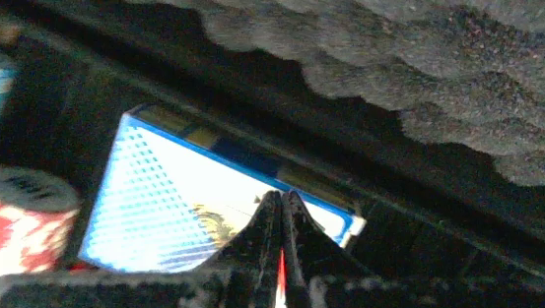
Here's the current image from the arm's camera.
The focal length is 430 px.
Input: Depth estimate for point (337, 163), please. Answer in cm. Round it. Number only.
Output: 14
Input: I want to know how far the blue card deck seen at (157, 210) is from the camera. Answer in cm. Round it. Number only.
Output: 15
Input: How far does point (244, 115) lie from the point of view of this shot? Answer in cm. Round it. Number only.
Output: 14
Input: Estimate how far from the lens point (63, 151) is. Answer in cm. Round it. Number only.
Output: 18
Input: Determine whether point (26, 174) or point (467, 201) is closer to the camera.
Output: point (467, 201)
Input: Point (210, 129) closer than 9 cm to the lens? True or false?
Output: false
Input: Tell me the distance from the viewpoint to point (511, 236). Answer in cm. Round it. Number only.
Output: 15
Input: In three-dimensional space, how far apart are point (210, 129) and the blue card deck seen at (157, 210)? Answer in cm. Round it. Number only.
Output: 4
